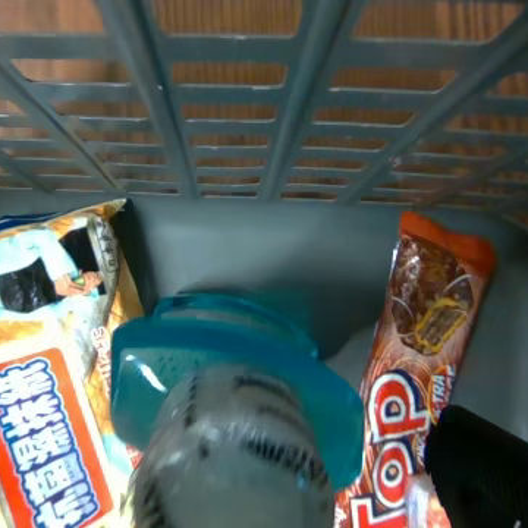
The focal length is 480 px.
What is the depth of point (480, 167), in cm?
16.4
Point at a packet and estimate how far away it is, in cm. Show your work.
Pixel: (446, 261)
Endpoints: (368, 367), (452, 388)
Span in the image = √((452 - 368)² + (388 - 367)²) = 87 px
Real span ≈ 4.1 cm
Depth = focal length · real span / span in the image = 480 · 4.1 / 87 = 22.6 cm
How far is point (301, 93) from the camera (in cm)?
11.4
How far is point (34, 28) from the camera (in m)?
0.09
